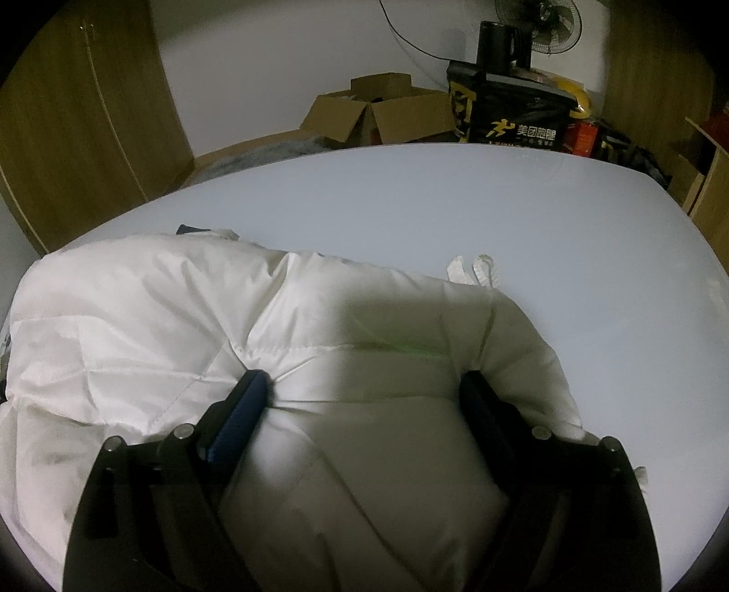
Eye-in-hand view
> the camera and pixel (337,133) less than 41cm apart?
no
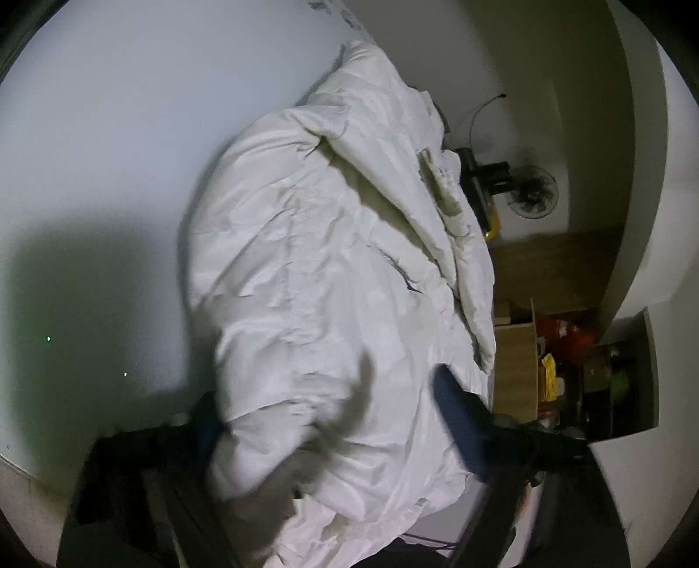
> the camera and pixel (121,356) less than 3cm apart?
no
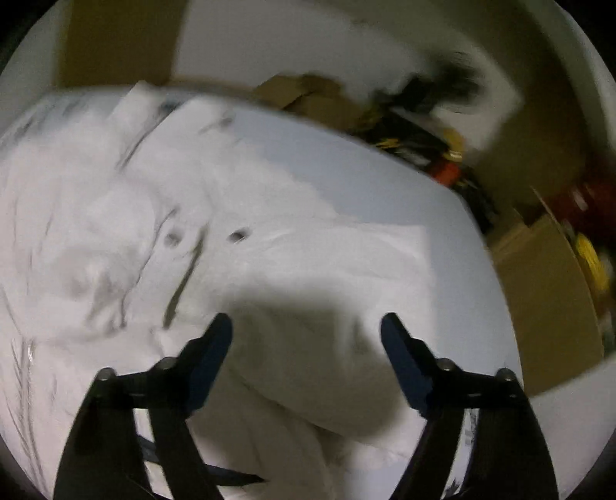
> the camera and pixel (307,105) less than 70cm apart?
no
